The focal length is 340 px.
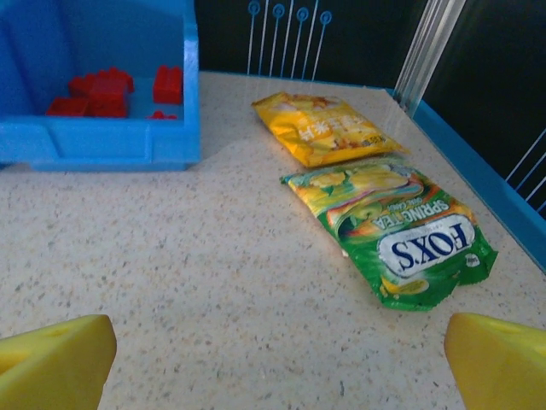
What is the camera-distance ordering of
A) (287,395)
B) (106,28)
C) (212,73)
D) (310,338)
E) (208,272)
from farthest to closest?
(212,73), (106,28), (208,272), (310,338), (287,395)

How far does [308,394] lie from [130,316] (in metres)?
0.113

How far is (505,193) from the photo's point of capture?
0.397m

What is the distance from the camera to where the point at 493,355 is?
7.5cm

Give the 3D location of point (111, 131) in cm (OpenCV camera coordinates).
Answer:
(-12.4, -5.9, 25.2)

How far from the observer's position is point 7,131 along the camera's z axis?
0.235 m

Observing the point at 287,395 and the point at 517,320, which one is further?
the point at 517,320

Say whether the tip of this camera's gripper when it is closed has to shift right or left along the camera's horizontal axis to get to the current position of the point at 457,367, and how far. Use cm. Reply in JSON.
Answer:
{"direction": "right", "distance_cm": 4.8}

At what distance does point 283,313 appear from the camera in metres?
0.217

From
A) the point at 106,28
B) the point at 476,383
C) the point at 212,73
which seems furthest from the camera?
the point at 212,73

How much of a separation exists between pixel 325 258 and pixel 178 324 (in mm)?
117

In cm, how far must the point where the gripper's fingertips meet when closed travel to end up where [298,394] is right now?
11.1

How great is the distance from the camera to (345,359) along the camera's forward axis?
20.0cm

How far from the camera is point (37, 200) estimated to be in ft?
0.850

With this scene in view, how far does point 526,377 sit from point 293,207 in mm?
236

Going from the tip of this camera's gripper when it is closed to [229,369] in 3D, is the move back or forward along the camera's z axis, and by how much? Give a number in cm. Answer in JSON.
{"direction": "forward", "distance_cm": 9.3}

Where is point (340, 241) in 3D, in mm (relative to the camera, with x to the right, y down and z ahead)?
(50, 24, 249)

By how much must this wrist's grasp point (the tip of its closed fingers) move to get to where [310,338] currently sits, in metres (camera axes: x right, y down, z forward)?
(0.021, 0.046, 0.114)

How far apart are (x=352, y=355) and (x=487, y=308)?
0.117 meters

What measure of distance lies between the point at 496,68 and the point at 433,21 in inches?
5.50

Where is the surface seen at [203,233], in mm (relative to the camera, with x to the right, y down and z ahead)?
(-55, 19, 258)

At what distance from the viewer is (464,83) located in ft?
1.559

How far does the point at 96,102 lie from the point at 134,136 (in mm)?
115

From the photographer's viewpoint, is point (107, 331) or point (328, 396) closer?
point (107, 331)

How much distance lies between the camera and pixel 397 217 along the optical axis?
10.11 inches

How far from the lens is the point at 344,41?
0.533m

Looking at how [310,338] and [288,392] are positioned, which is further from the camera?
[310,338]
